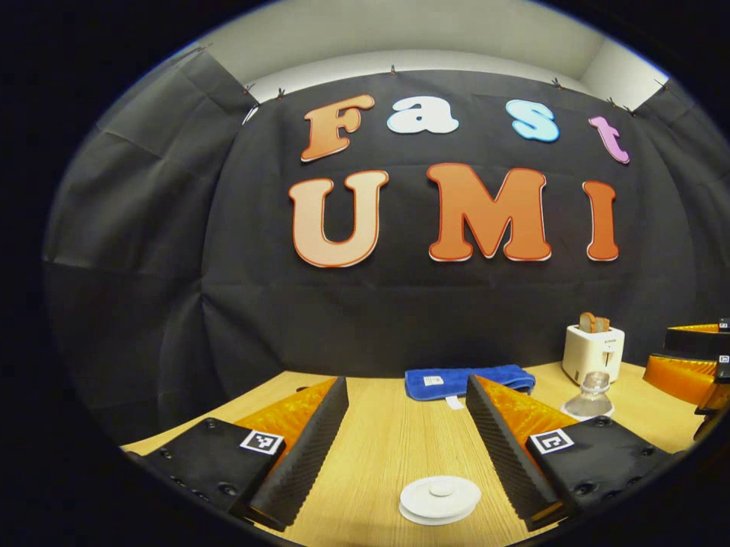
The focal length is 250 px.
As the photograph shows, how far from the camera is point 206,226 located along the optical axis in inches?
27.98

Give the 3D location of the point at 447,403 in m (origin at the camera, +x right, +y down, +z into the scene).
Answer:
(0.194, 0.373, 0.502)

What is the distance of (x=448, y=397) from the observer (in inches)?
20.80

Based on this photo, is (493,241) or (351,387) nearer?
(493,241)

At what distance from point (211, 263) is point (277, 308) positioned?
0.971 ft

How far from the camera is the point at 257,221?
0.76 metres

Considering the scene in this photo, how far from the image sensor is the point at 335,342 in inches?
28.25

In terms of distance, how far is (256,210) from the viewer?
2.497ft

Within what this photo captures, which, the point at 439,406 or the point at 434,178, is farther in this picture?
the point at 434,178

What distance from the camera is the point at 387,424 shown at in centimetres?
43.0

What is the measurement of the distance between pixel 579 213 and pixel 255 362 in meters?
1.22

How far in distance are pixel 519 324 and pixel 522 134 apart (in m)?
0.73

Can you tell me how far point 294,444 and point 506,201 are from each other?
738 millimetres

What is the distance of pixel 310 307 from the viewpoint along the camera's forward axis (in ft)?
2.38

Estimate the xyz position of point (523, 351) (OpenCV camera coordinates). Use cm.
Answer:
(47.6, 27.4, 59.2)

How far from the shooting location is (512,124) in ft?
1.90

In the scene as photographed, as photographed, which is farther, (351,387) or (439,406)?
(351,387)
